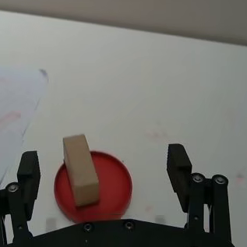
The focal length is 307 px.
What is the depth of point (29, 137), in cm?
28.9
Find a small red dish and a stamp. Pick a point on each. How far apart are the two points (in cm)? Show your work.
Small red dish: pixel (116, 193), depth ≈ 24.8 cm
Stamp: pixel (80, 168), depth ≈ 22.7 cm
Gap across the image ≈ 3.9 cm
Depth gap = 24.8 - 22.7 = 2.1 cm
Distance = √(gap across the image² + depth gap²) = √(3.9² + 2.1²) = 4.4 cm
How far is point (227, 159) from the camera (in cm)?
28.7
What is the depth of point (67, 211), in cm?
23.4
